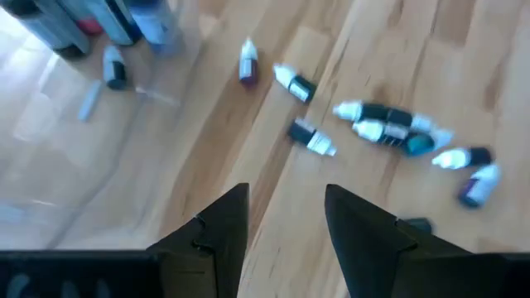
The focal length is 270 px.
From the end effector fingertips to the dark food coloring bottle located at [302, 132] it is 14.9 centimetres.
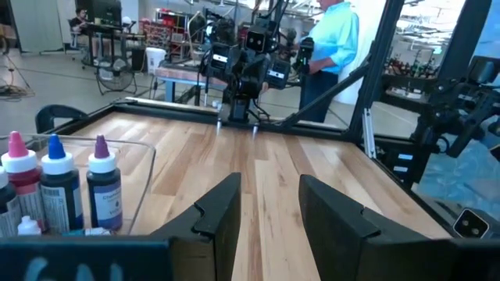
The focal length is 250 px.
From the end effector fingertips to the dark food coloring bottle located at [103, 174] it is 24.8 centimetres.
